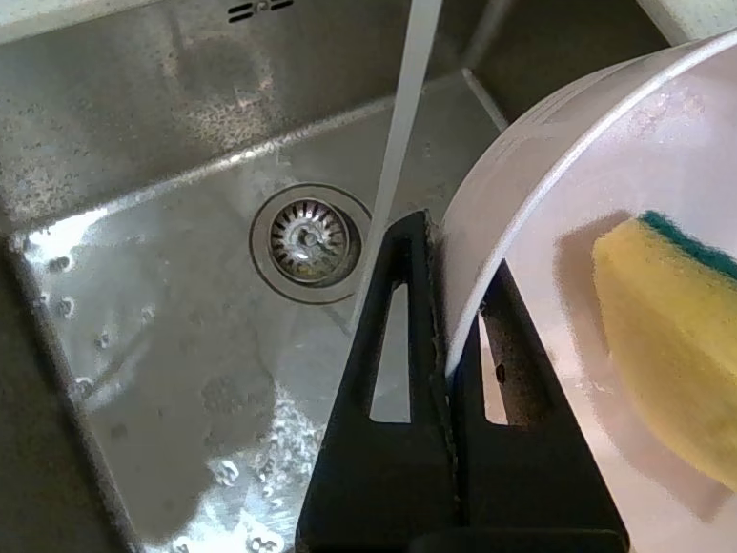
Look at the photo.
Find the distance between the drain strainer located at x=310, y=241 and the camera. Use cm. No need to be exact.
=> 56 cm
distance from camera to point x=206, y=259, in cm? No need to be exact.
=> 54 cm
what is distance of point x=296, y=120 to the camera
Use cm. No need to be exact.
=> 57 cm
